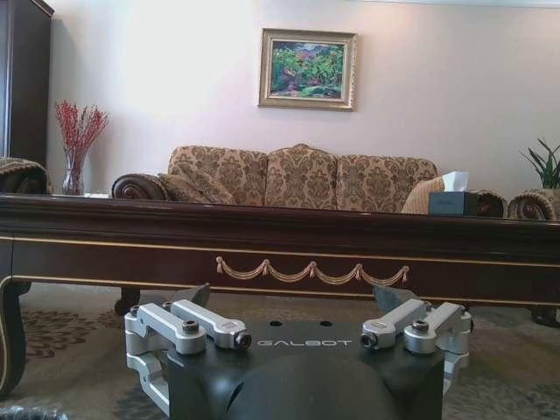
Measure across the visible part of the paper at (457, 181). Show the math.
Physical size ≈ 7.4 cm
Edges: (444, 181), (467, 181)
Apparent size = 467 - 444 = 23 px
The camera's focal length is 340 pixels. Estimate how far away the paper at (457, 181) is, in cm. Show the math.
Depth = focal length * physical size / apparent size = 340 * 7.4 / 23 = 109.4 cm
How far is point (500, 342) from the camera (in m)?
1.39
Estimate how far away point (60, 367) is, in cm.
100.8
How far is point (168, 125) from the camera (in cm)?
288.6
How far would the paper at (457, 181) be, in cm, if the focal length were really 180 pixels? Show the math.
Depth = focal length * physical size / apparent size = 180 * 7.4 / 23 = 57.9 cm
